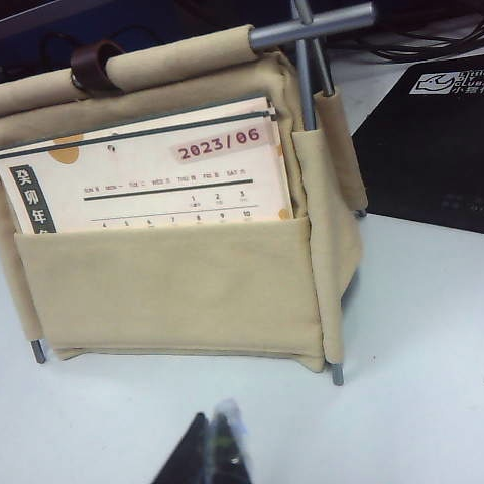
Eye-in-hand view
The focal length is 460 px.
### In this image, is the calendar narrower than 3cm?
no

